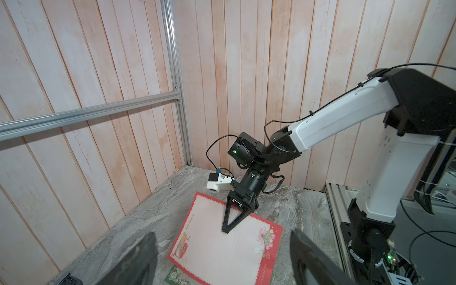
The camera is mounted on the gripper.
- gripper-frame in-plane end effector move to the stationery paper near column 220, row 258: Left 0 inches; down 11 inches
